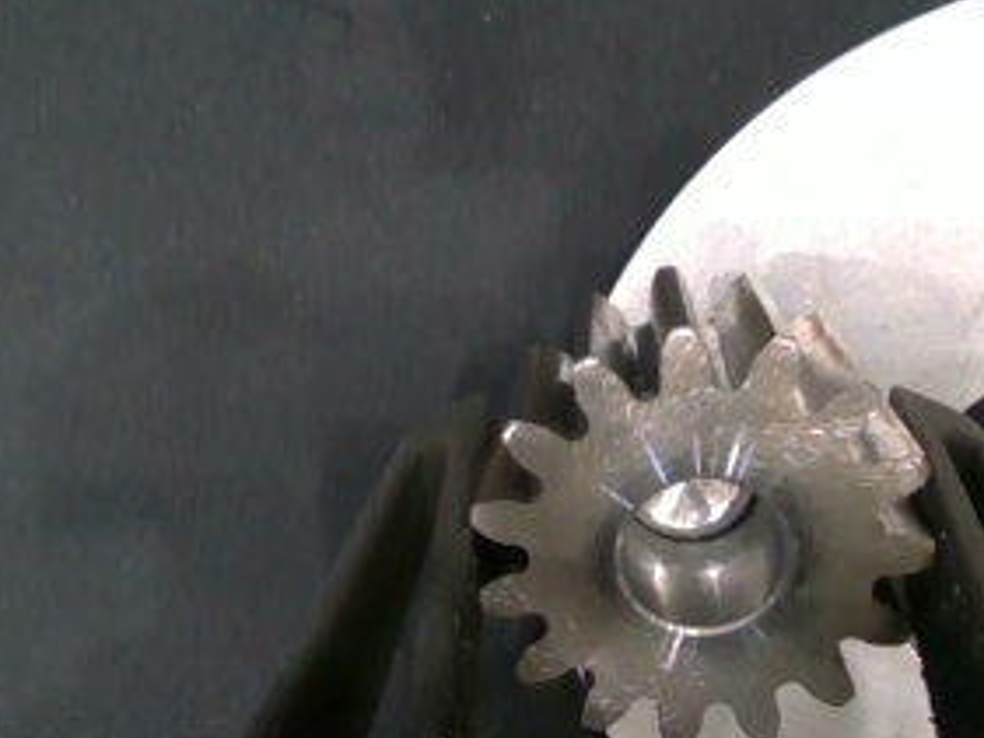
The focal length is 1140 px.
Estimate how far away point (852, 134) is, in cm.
12.5
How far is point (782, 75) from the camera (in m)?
0.134
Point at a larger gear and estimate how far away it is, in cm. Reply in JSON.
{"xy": [716, 529], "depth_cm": 10.4}
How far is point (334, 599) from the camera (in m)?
0.092
